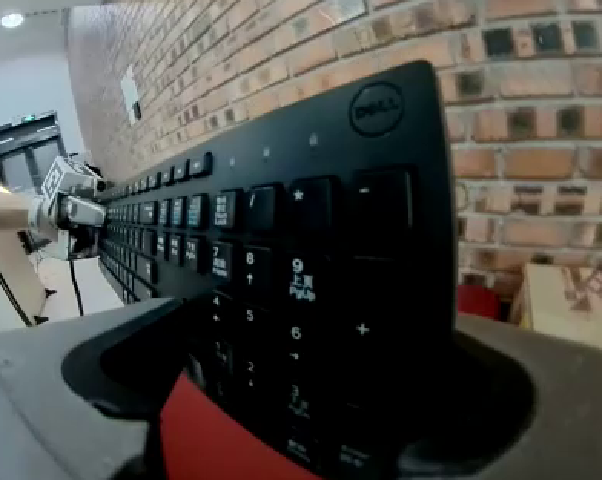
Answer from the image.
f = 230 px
[INFO] the point at (103, 94) camera range: 53.8 inches.
[INFO] less depth (the point at (314, 92) vs the point at (420, 152)): The point at (420, 152).
[INFO] measured depth of the point at (229, 147): 4.1 inches.
[INFO] more distant of the point at (427, 42) / the point at (76, 154): The point at (76, 154).
[INFO] the point at (102, 151) depth (from camera): 86.5 inches.
